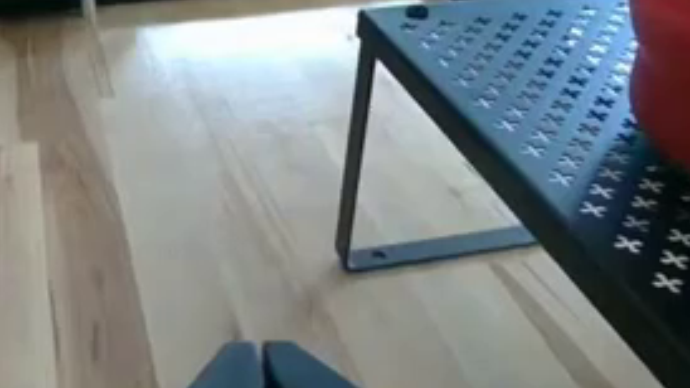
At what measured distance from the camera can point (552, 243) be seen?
240mm

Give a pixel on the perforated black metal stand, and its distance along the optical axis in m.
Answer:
(681, 205), 0.247 m

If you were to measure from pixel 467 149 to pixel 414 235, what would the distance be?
0.582 ft

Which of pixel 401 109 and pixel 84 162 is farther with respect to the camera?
pixel 401 109

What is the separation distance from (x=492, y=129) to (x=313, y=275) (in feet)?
0.555

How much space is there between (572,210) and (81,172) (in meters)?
0.327

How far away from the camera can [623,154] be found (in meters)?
0.267

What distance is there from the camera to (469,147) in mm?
277

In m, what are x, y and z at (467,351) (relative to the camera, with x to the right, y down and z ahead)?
(0.053, 0.072, 0.383)

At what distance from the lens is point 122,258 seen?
417 mm

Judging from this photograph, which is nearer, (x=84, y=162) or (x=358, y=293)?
(x=358, y=293)

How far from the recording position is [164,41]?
2.112 ft

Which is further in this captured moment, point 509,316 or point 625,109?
point 509,316

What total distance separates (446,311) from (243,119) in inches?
8.34

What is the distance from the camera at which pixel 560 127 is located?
28.0 centimetres

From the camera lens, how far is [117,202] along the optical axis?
45.8 cm

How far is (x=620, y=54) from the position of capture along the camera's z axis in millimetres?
329

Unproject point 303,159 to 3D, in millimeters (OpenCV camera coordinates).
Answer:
(-27, -21, 509)
